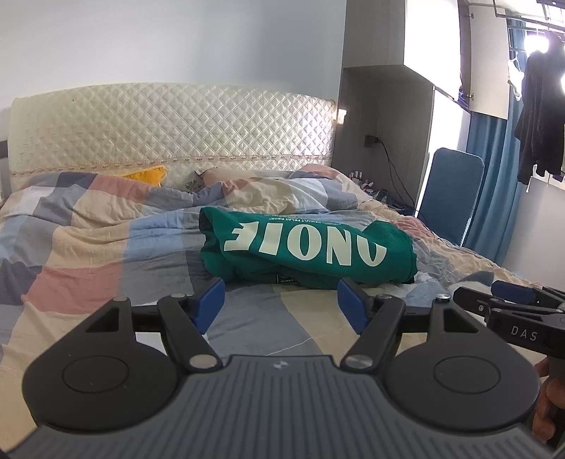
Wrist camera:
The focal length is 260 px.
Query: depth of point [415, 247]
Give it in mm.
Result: 747 mm
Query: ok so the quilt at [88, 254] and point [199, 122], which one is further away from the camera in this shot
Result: point [199, 122]
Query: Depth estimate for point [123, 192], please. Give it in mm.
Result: 804 mm
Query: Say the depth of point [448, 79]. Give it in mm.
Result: 1368 mm
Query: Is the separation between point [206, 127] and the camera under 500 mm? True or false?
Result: false
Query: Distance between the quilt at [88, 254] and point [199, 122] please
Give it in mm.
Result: 815 mm
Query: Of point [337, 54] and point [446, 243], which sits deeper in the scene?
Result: point [337, 54]
